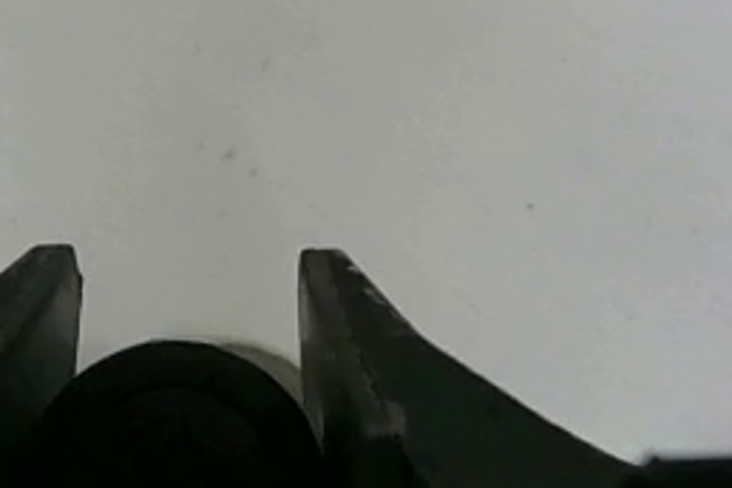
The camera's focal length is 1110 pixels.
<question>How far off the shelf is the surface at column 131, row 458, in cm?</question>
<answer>25.0 cm</answer>
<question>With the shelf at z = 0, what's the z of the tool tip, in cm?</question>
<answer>21.9 cm</answer>
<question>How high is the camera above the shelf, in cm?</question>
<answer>36.6 cm</answer>
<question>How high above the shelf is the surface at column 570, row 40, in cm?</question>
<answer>0.0 cm</answer>
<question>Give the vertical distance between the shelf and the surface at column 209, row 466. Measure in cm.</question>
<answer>25.0 cm</answer>
